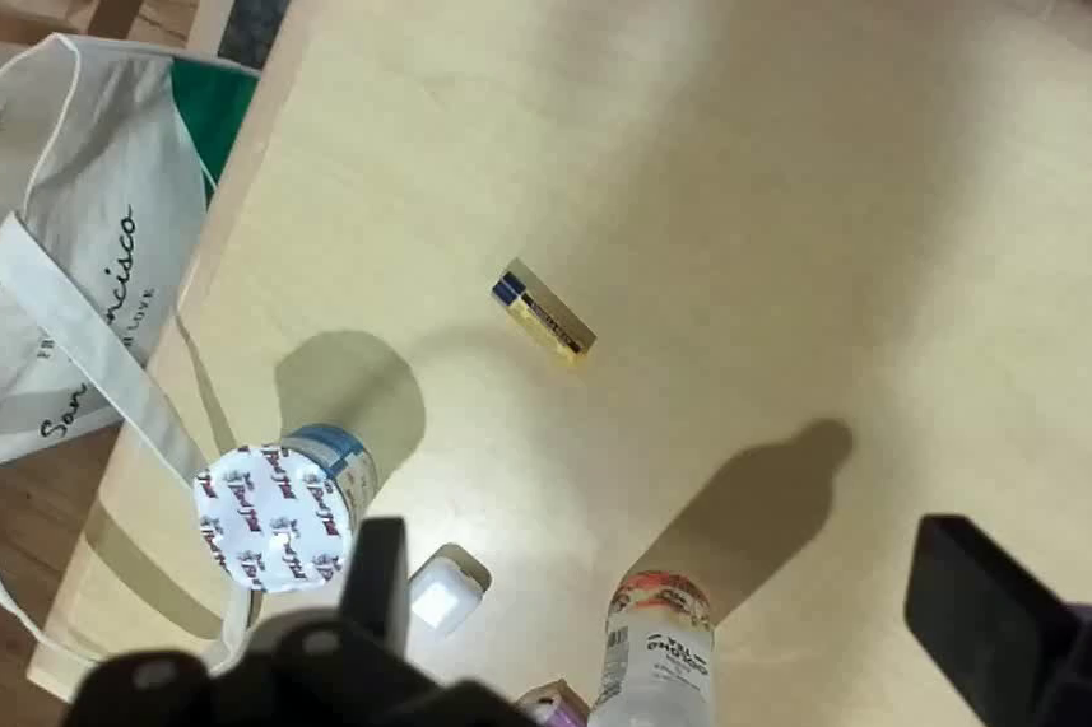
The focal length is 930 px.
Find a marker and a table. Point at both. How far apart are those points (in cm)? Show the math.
Marker: at (544, 320), depth ≈ 54.5 cm
Table: at (1072, 320), depth ≈ 50.1 cm
Gap across the image ≈ 28.0 cm
Depth gap = 54.5 - 50.1 = 4.4 cm
Straight-line distance = sqrt(gap across the image^2 + depth gap^2) = sqrt(28.0^2 + 4.4^2) = 28.3 cm
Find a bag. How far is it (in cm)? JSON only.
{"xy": [116, 167], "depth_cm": 61.6}
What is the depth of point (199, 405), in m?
0.63
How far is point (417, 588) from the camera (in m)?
0.63
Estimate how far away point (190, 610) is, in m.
0.69
